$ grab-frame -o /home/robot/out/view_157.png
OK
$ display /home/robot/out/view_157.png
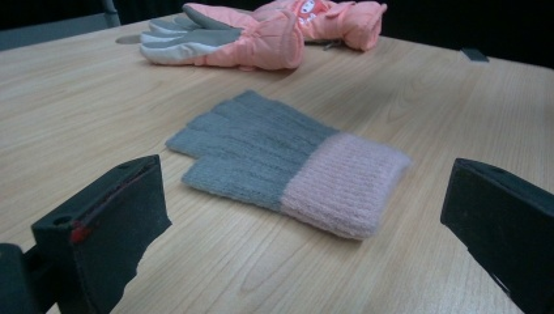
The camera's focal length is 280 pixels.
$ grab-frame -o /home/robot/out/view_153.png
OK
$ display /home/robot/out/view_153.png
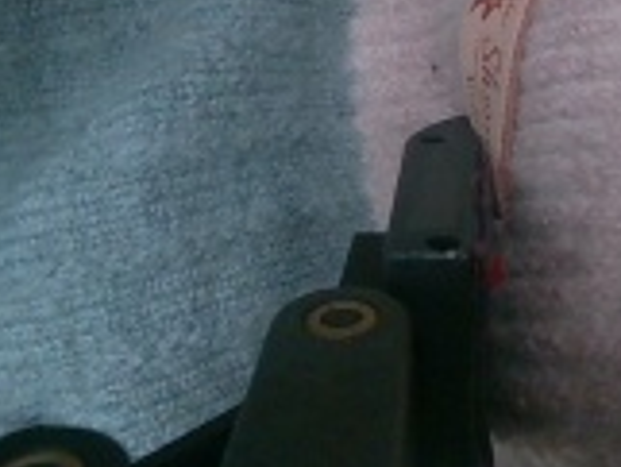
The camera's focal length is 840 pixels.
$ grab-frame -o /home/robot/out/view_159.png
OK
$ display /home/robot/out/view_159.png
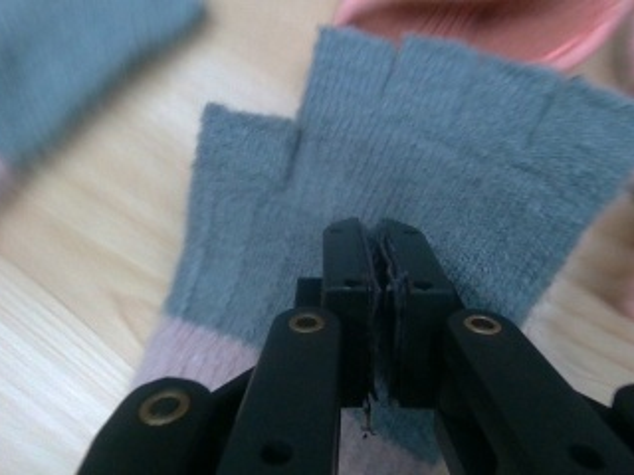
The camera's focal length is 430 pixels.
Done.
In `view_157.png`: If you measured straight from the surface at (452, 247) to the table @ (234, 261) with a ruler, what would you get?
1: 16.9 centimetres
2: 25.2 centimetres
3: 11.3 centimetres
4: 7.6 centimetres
3
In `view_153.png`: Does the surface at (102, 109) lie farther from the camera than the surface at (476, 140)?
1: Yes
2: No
1
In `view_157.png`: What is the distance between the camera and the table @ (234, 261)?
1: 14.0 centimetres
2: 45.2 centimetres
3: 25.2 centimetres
1
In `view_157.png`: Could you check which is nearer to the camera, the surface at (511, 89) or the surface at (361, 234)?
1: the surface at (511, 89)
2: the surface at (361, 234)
2
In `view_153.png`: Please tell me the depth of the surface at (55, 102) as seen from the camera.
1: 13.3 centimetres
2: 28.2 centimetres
1
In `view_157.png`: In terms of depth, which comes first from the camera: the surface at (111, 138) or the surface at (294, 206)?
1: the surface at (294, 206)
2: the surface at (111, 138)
1
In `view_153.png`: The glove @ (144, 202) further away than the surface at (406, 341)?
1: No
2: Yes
2
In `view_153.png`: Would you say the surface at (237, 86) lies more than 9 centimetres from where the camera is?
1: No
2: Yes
2
